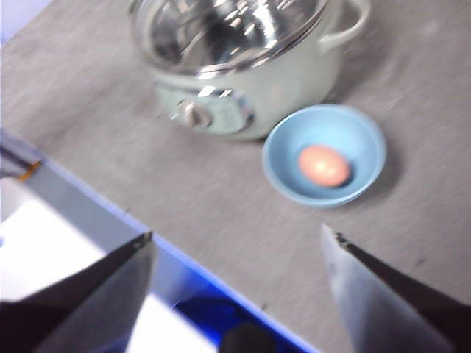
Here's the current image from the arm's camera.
<question>Counting pixel columns from the left edge, does the knob at 195,115 sit in a higher-numbered column than the egg at 321,165?</question>
<answer>No.</answer>
<question>In the camera's view, shifting the gripper which way, right or left, would widen the sideways gap to the knob at 195,115?</question>
<answer>Right.</answer>
<question>After flipping this image so left swaps with right, is the blue plate at 339,128 on the left or right?</question>
<answer>Left.</answer>
